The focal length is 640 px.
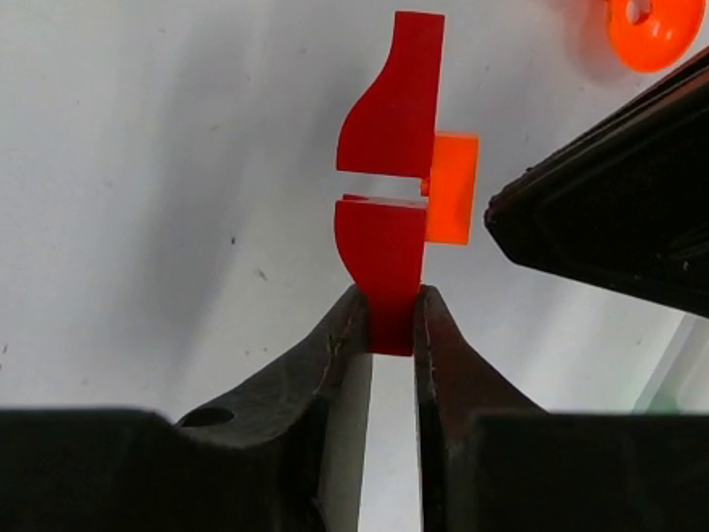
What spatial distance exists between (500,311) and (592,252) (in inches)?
6.95

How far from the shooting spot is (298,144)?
228 mm

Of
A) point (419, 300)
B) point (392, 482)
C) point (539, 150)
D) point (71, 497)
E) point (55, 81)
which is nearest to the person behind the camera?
point (71, 497)

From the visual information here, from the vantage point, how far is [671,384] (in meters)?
0.34

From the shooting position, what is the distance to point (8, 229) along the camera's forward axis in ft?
0.70

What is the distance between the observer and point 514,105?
24.8 cm

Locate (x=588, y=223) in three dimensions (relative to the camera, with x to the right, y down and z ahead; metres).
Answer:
(0.044, -0.008, 0.116)

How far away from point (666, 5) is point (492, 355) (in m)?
0.17

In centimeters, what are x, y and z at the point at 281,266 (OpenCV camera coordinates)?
(-2.7, 0.0, 24.8)

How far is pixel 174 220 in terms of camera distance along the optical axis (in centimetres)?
22.7

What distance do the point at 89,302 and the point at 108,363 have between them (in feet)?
0.09

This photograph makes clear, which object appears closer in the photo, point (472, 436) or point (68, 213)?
point (472, 436)

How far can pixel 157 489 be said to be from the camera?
4.1 cm

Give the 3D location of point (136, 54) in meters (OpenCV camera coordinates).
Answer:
(-0.068, -0.067, 0.200)

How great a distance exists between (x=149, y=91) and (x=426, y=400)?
0.530 ft

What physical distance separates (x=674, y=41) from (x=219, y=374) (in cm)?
22.7

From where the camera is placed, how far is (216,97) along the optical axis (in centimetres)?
21.3

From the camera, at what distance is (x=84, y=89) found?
20.1cm

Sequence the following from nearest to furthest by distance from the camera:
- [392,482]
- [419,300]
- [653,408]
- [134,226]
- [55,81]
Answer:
1. [419,300]
2. [55,81]
3. [134,226]
4. [392,482]
5. [653,408]

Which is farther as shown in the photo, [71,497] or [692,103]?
[692,103]

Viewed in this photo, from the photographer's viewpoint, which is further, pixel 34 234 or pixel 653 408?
pixel 653 408

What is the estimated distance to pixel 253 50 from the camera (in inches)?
8.28
